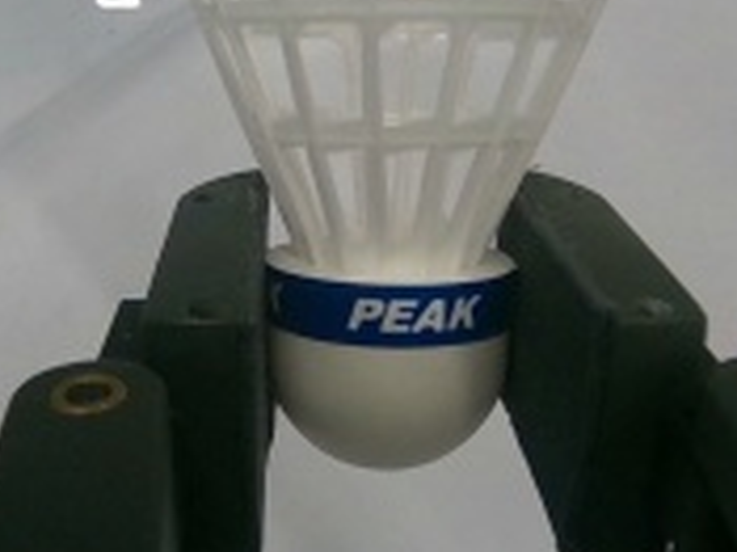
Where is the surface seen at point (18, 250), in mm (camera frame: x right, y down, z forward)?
(-95, -7, 245)

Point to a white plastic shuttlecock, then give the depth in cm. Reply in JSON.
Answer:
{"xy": [393, 82], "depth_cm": 8.2}

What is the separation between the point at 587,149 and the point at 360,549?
0.397 ft

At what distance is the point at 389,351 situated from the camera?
91 millimetres

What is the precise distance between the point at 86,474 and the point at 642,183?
21.0 cm

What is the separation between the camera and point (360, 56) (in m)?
0.080

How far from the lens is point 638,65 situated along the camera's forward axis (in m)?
0.256

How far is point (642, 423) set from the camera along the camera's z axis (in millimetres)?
80

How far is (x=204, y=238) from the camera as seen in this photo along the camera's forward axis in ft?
0.307

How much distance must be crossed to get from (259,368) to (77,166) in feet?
0.614

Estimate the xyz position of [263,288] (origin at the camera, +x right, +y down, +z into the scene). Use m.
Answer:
(-0.010, 0.001, 0.087)

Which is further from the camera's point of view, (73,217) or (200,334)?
(73,217)

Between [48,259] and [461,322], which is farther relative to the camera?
[48,259]

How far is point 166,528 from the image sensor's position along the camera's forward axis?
60mm

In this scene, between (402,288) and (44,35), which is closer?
(402,288)

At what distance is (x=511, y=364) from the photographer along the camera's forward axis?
0.099 meters

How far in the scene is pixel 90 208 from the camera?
0.247m
